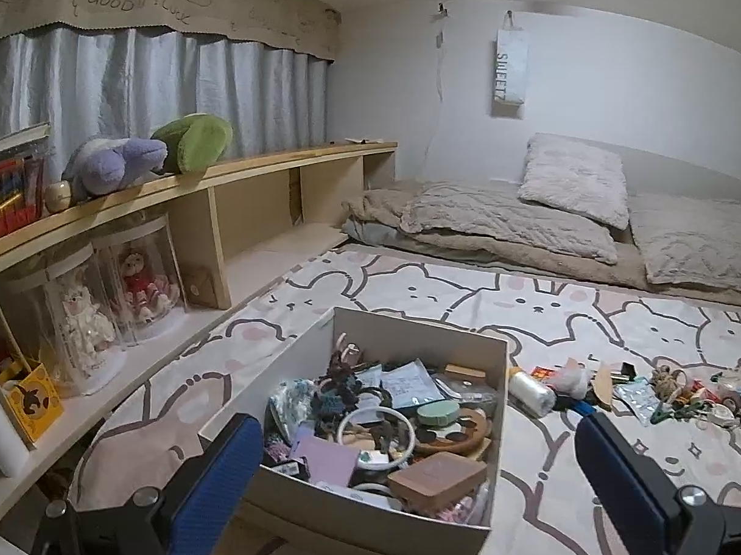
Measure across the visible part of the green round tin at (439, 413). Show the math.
Real size ≈ 4.8 cm
Edges: (418, 419), (459, 408)
Size in pixels = √((459 - 418)² + (419 - 408)²) = 42 px
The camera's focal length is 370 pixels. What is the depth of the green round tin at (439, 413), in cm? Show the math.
Depth = focal length × real size / size in pixels = 370 × 4.8 / 42 = 42.3 cm
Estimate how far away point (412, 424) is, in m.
0.415
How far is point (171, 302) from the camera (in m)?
0.616
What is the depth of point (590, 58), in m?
1.066
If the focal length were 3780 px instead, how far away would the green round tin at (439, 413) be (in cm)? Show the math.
Depth = focal length × real size / size in pixels = 3780 × 4.8 / 42 = 432.0 cm
